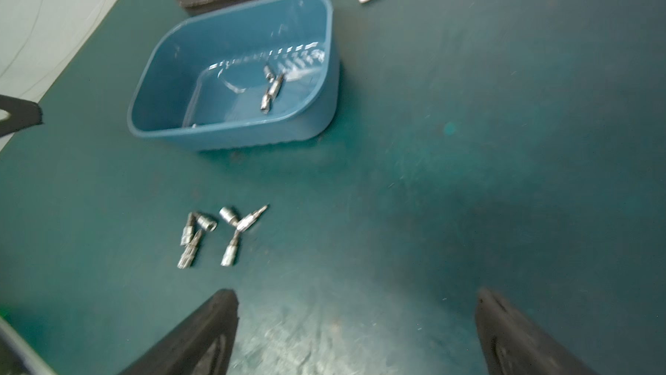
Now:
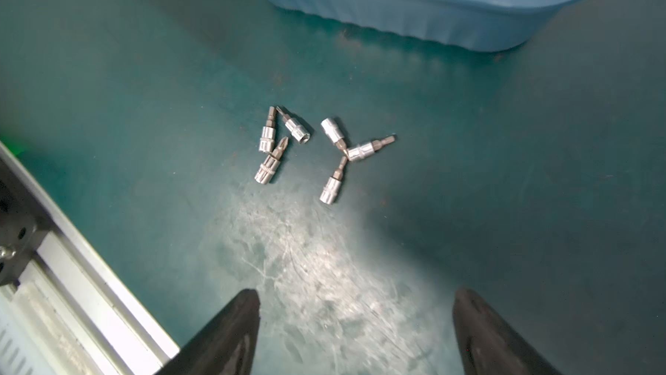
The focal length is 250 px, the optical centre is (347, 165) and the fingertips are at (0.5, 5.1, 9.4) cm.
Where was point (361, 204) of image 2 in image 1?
[252, 258]
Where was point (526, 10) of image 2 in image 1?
[301, 111]
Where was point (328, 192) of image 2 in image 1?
[227, 256]
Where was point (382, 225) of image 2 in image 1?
[267, 268]
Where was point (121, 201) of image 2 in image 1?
[84, 323]
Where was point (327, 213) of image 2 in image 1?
[231, 274]
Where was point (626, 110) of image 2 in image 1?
[392, 144]
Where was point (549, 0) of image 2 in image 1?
[308, 100]
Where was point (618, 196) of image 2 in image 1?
[400, 194]
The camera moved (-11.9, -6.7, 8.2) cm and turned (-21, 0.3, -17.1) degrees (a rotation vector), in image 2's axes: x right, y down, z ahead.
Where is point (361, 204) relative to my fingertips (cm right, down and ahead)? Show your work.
In image 1: (252, 258)
Lens distortion: small
With the camera's turn undone = (252, 258) rotated by (21, -0.3, 17.1) degrees = (246, 133)
Shift in x = 246 - 361 = -115 px
Pixels from centre = 246 - 347 = -101 px
Depth = (focal length * move right - pixels from centre * move ahead) / shift = (250 * (-11.9) - (-101) * 8.2) / (-115) = (-2975 - (-828.2)) / (-115) = -2146.8 / (-115) = 18.7 cm
Right of the camera ~ 1.0 cm
Down from the camera ~ 2.7 cm
Offset = (right, down, depth) - fingertips = (1.0, 2.7, 18.7) - (0.5, 5.1, 9.4) = (0.5, -2.4, 9.3) cm
Is that point where the fingertips would close? no
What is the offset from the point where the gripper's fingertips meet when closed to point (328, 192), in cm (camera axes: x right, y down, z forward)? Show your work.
In image 1: (227, 256)
Lens distortion: small
With the camera's turn undone = (227, 256) rotated by (21, -0.3, 17.1) degrees = (222, 125)
Shift in x = 222 - 328 = -106 px
Pixels from centre = 222 - 347 = -125 px
Depth = (focal length * move right - pixels from centre * move ahead) / shift = (250 * (-11.9) - (-125) * 8.2) / (-106) = (-2975 - (-1025)) / (-106) = -1950 / (-106) = 18.4 cm
Right of the camera ~ -1.5 cm
Down from the camera ~ 1.8 cm
Offset = (right, down, depth) - fingertips = (-1.5, 1.8, 18.4) - (0.5, 5.1, 9.4) = (-2.0, -3.3, 9.0) cm
Is that point where the fingertips would close? no
